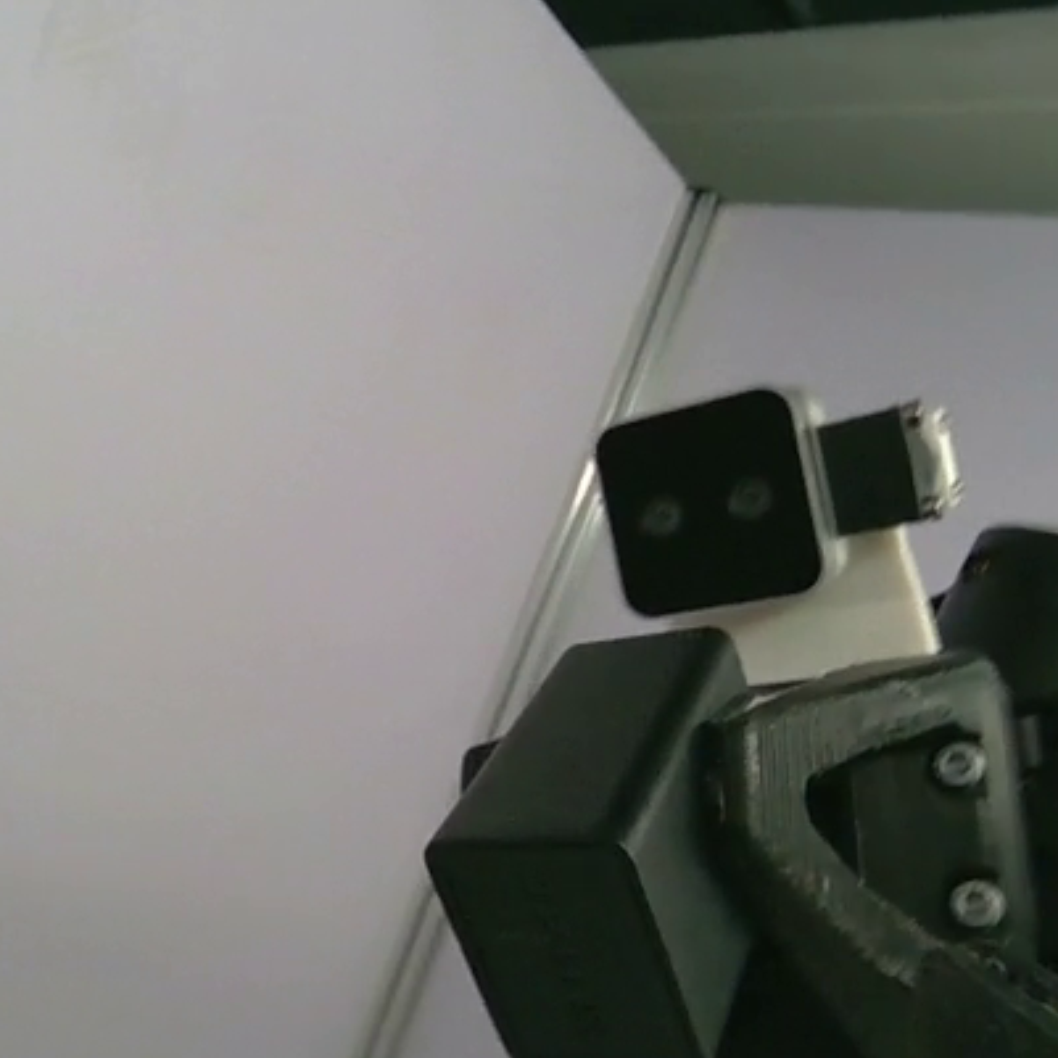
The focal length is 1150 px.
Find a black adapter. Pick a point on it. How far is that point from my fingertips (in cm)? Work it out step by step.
Where the fingertips would meet: at (398, 1011), depth ≈ 9.5 cm
Black adapter: at (571, 864), depth ≈ 12.2 cm
Forward = object depth - fingertip depth = 12.2 - 9.5 = 2.7 cm
Right of the fingertips ≈ 1.9 cm
Down from the fingertips ≈ -0.6 cm
Total distance = sqrt(forward^2 + right^2 + down^2) = sqrt(2.7^2 + 1.9^2 + (-0.6)^2) = 3.4 cm
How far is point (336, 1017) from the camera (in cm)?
96.9
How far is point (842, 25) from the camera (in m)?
1.862
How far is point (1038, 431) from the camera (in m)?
0.823
